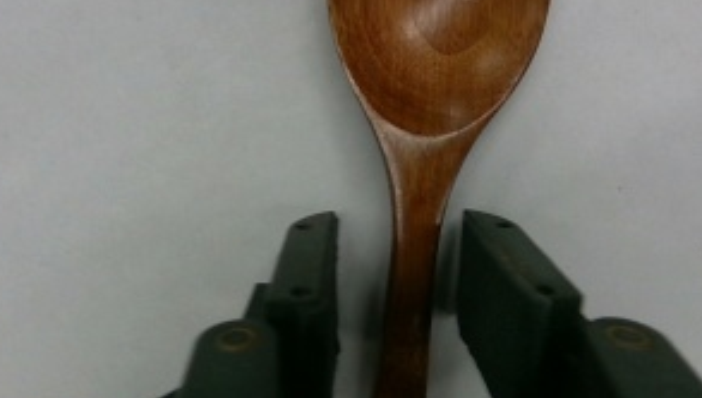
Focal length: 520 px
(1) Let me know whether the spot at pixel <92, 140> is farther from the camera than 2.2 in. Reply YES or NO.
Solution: YES
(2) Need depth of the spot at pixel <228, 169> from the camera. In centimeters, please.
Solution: It's about 10.9 cm away.
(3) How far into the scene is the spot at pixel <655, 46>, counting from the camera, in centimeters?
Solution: The spot at pixel <655, 46> sits about 10.7 cm away.
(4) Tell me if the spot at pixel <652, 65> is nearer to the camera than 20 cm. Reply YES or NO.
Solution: YES
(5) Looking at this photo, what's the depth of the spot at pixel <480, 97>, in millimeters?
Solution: I'd estimate 89 mm.
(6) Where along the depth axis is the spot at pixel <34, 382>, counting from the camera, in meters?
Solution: I'd estimate 0.111 m.
